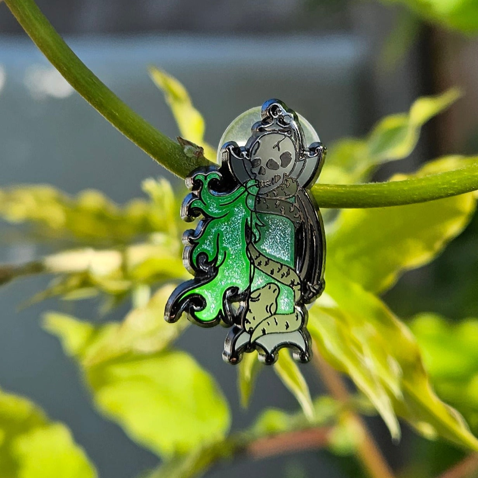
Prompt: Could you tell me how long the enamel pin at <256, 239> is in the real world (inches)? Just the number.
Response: 1.1

